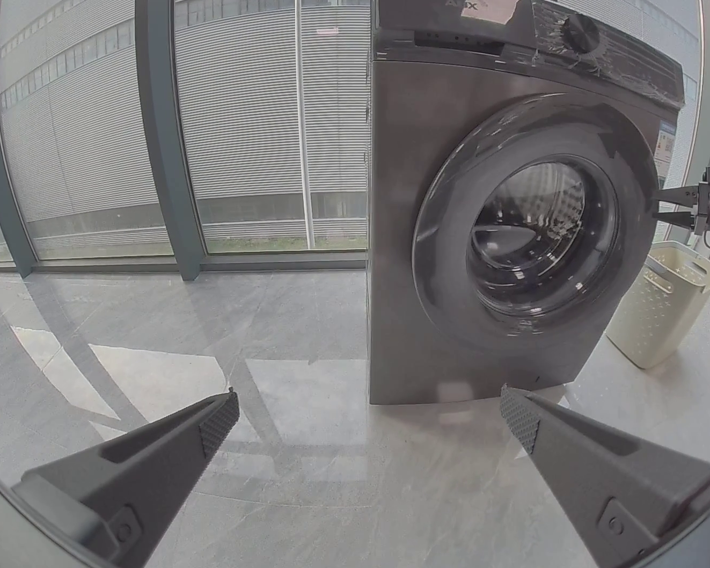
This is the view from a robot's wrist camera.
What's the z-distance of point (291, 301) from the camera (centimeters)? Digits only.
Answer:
104.9
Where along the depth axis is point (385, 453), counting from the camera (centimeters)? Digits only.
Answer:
57.6
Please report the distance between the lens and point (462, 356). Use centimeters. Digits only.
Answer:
56.1
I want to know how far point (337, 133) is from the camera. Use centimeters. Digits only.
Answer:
98.6
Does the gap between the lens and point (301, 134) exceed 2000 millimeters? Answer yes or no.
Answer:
no
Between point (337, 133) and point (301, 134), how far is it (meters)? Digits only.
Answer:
0.142
